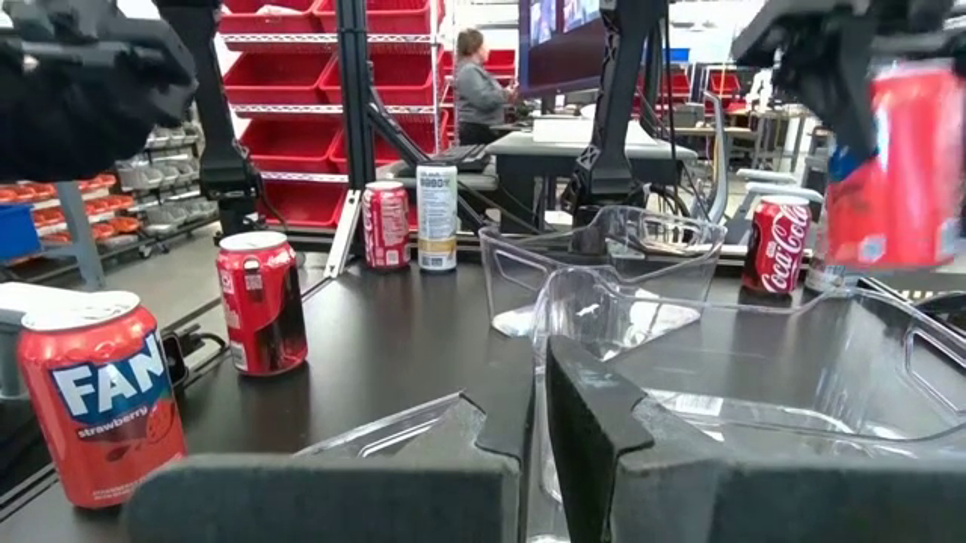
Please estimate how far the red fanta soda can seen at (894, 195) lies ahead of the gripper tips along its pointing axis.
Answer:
~0.194 m
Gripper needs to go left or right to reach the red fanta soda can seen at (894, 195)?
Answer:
Right
